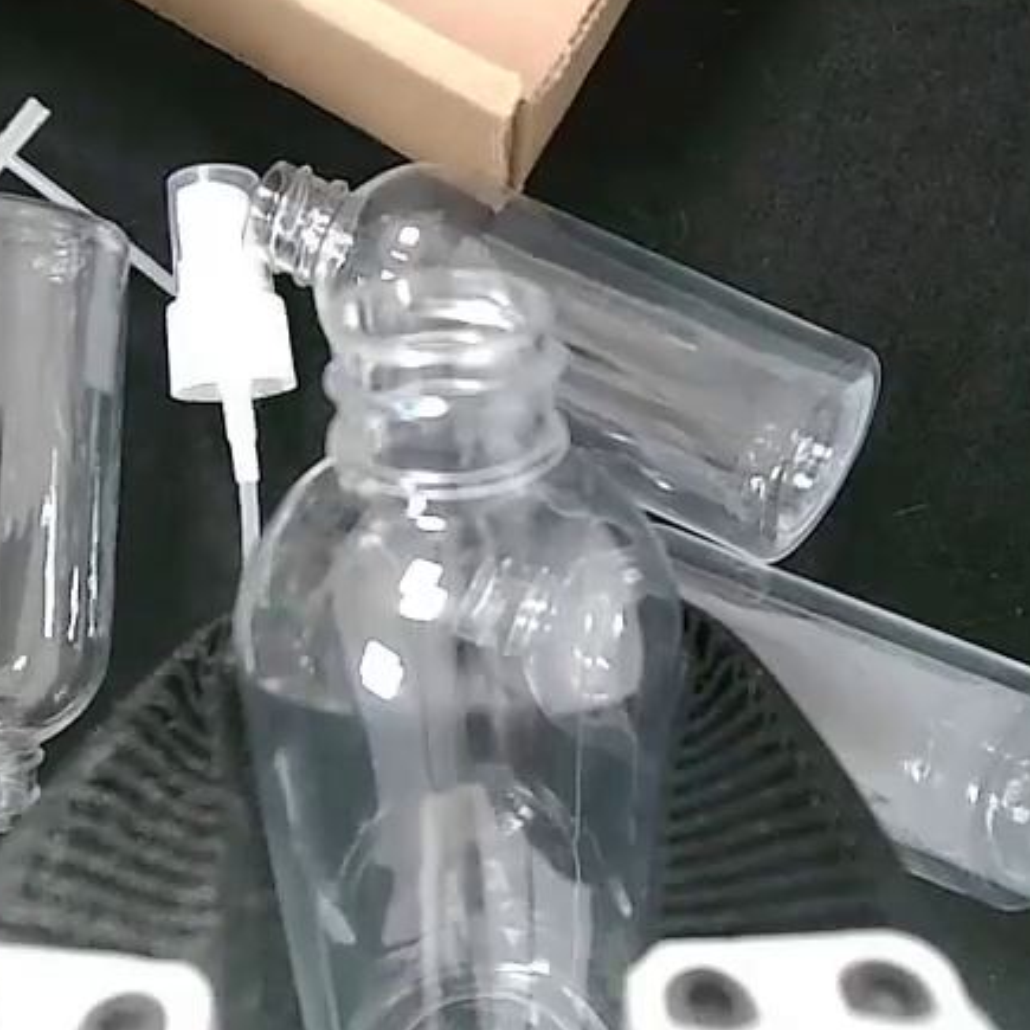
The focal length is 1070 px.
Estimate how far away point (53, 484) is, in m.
0.19
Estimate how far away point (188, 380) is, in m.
0.20
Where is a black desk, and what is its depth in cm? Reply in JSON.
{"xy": [1016, 147], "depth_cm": 20.6}
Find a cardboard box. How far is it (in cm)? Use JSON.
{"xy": [375, 8], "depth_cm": 16.1}
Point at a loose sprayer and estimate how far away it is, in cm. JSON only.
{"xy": [230, 316], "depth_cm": 19.7}
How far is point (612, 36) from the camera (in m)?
0.21
